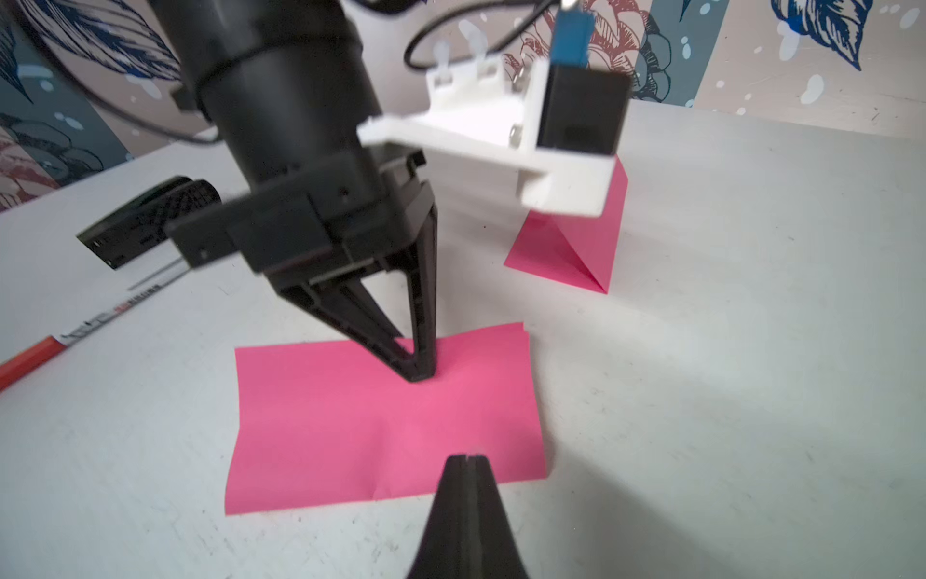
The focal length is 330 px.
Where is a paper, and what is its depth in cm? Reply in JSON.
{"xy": [345, 433], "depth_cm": 16.4}
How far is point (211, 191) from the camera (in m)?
0.33
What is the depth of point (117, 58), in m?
0.45
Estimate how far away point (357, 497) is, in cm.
15.5
